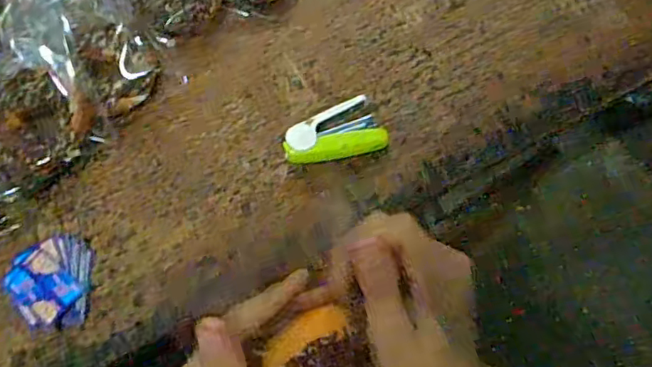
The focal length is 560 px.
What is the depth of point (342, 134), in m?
0.459
